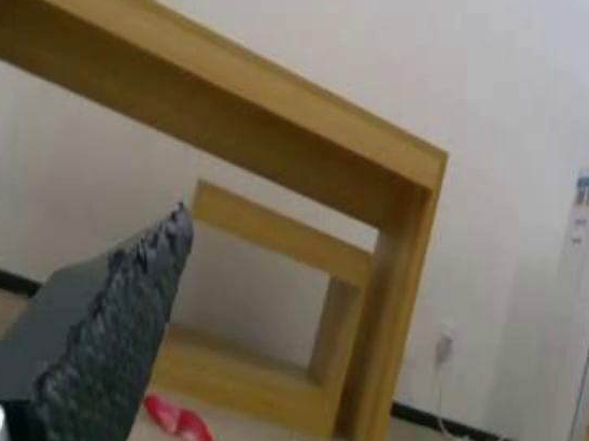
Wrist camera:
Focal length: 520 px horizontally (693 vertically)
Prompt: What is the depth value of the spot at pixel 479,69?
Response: 2.29 metres

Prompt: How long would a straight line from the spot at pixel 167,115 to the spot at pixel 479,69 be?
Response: 1.38 metres

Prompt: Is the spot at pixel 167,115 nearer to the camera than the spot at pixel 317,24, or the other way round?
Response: The spot at pixel 167,115

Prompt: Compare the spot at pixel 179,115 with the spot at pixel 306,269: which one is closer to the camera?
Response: The spot at pixel 179,115

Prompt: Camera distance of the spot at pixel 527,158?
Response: 2.35 metres

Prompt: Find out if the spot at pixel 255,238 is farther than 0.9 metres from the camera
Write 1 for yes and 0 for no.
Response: 1

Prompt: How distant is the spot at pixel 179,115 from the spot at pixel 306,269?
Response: 0.71 metres

